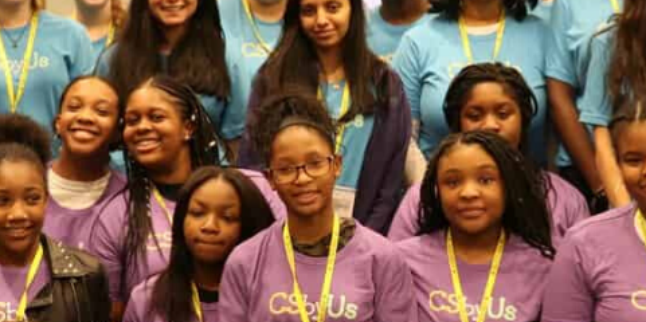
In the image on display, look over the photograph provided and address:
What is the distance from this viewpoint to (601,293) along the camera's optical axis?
3.57 metres

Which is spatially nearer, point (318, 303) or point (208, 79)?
point (318, 303)

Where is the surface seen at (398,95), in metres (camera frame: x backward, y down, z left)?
(-4.51, -0.19, -0.22)

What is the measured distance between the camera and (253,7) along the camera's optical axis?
528 centimetres

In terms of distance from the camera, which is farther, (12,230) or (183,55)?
(183,55)

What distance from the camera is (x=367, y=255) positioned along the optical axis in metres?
3.72

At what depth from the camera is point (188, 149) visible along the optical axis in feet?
14.1

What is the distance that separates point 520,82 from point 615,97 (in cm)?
27

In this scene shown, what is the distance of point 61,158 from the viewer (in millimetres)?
4354

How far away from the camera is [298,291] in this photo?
3.68 metres

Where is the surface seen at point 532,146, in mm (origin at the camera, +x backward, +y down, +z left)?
(-4660, -42, -629)

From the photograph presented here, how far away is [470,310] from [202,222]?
70cm

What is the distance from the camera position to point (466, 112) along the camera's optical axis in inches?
165

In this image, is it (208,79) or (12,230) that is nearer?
(12,230)

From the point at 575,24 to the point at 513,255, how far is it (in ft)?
4.03

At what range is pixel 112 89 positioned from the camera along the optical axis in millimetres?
4329

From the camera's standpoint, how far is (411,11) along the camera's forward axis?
17.8ft

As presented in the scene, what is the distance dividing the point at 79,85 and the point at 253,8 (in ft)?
3.63

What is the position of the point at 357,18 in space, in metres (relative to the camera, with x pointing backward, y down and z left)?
(-4.55, -0.42, -0.10)

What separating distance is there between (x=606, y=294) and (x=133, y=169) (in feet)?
4.53

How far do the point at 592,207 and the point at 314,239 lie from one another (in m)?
1.11
